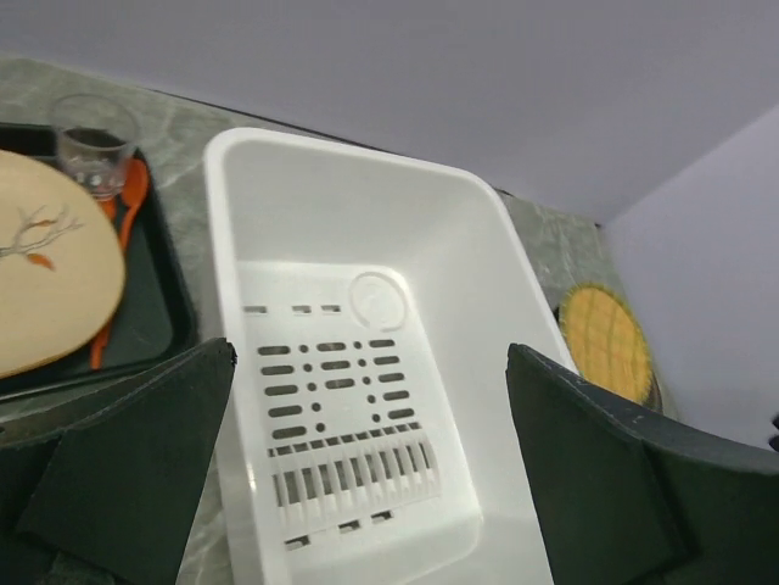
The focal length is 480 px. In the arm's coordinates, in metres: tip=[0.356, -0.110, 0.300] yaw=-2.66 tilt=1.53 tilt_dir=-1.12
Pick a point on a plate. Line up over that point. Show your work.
Plate: pixel (61, 252)
Spot straight below the gripper: (253, 456)
Offset right in the image: about -0.147 m
Offset up in the image: about 0.176 m
Image right, in the arm's axes = (cos(yaw), sin(yaw)) = (cos(-2.66), sin(-2.66)) = (-0.886, -0.463)
Image up, in the arm's axes = (-sin(yaw), cos(yaw)) = (0.463, -0.886)
Move = offset right * image right + offset up * image up = -0.147 * (-0.886, -0.463) + 0.176 * (0.463, -0.886) = (0.212, -0.088) m
Target = tip + move = (0.356, -0.110) + (0.212, -0.088) = (0.568, -0.198) m
Distance to move = sqrt(0.212^2 + (-0.088)^2) = 0.230 m
Lined up before the move (within 0.02 m)? 0.230 >= 0.02, so no
